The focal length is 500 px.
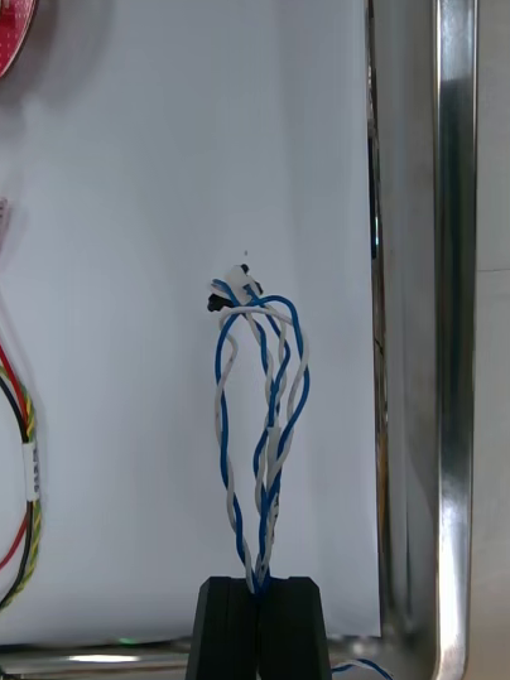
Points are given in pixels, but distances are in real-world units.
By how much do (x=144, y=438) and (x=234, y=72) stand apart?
12.5 centimetres

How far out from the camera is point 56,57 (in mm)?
152

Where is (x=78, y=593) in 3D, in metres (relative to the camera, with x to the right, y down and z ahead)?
(-0.071, 0.102, 0.197)

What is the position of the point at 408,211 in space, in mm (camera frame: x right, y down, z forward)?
(45, -37, 145)

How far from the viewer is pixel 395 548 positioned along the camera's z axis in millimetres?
182

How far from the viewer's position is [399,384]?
0.162 m

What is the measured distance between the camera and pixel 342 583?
19.2cm

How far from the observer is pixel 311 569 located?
0.626ft

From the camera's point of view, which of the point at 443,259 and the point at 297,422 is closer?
the point at 443,259

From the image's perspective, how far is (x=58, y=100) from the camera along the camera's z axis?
15.5cm

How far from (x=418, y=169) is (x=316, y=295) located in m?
0.050

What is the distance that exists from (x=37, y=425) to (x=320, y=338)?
106mm

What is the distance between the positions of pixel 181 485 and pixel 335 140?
5.13 inches

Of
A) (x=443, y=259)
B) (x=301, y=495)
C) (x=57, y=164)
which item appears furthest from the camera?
(x=301, y=495)

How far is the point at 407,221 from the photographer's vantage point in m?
0.146

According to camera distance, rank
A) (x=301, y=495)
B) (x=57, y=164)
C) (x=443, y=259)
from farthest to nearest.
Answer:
1. (x=301, y=495)
2. (x=57, y=164)
3. (x=443, y=259)

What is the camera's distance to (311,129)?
155 millimetres

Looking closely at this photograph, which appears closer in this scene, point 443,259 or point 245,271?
point 443,259

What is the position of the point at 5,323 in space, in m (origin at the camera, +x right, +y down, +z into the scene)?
(-0.086, -0.006, 0.171)

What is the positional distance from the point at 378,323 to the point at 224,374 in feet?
0.180

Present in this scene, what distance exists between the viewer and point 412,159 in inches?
5.47

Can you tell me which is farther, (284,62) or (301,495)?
(301,495)

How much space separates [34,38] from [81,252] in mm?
64
